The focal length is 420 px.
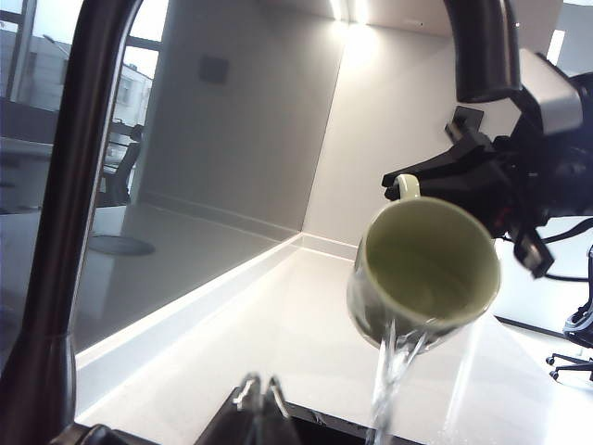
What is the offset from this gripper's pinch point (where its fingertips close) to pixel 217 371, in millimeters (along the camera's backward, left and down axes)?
(-410, 95, 139)

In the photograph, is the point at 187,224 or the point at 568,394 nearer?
the point at 187,224

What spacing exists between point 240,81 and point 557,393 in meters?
0.70

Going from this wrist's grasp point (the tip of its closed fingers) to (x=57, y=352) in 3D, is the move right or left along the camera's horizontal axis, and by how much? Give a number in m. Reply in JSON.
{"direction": "left", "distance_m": 0.118}

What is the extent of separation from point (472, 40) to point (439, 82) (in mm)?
1214

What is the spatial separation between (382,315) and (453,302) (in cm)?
5.9

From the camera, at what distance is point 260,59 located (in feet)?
2.33

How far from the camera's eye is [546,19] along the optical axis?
3.589 feet

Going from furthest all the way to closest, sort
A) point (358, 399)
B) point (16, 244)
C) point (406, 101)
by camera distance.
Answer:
point (406, 101) → point (358, 399) → point (16, 244)

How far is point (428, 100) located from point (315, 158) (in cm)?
38.4

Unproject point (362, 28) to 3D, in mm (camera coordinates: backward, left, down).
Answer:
(-1289, -178, -596)

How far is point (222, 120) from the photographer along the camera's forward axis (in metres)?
0.62

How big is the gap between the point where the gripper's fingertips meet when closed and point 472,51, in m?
0.14

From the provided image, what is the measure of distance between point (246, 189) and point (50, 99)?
1.582ft

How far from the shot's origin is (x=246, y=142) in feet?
2.38

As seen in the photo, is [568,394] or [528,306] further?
[528,306]

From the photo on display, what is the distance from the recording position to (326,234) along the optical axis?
1.39 meters

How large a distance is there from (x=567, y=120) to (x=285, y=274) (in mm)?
790

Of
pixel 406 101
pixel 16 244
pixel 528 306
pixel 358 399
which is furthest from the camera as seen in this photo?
pixel 528 306

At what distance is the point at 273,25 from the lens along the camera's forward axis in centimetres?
73.7

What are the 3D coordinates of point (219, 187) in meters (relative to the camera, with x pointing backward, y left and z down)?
(-0.653, 0.132, -0.056)

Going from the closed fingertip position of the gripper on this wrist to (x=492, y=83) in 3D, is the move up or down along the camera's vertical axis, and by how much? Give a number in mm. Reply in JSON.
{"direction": "up", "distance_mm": 90}

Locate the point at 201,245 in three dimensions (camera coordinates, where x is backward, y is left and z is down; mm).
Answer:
(-630, 154, 32)

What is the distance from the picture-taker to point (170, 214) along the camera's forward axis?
20.57 inches

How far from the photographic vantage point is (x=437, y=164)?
1.204 ft

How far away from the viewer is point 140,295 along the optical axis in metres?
0.49

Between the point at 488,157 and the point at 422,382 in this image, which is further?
the point at 422,382
